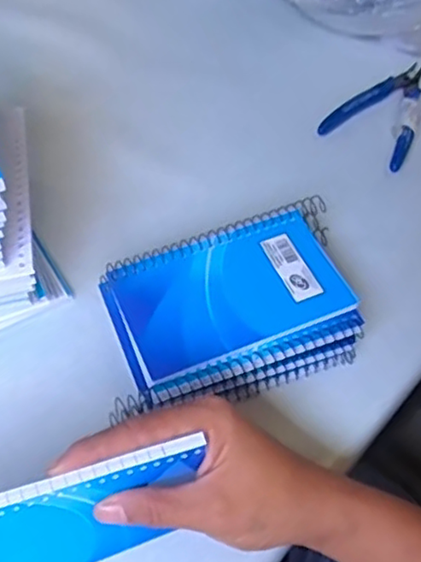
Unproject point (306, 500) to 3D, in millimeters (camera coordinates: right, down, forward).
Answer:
(45, 103, 294)

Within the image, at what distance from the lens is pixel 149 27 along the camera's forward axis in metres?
0.584

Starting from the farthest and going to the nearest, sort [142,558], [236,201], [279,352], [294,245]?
[236,201], [294,245], [279,352], [142,558]

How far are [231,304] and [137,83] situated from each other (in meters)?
0.254

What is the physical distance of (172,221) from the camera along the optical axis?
461mm

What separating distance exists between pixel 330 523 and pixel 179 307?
148mm

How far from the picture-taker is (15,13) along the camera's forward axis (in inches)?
24.12

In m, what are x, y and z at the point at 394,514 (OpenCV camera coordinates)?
(0.089, 0.113, 0.303)

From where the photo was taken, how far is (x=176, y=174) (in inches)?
19.28

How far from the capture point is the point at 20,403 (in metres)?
0.377

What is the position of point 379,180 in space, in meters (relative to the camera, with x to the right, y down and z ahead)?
(0.126, -0.075, 0.486)

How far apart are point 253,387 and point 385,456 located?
25.51 inches

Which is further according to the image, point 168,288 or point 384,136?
point 384,136

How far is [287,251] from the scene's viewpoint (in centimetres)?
40.2

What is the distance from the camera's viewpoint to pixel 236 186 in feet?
1.592

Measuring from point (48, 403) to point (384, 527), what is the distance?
0.658 ft

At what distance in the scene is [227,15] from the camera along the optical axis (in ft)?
1.905

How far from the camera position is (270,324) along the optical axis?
0.373 metres

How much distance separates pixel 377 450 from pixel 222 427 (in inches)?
28.40

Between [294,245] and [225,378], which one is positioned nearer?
[225,378]

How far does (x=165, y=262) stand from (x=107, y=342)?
6.1cm

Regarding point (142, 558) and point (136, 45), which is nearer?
point (142, 558)

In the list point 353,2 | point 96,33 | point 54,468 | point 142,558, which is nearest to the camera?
point 54,468
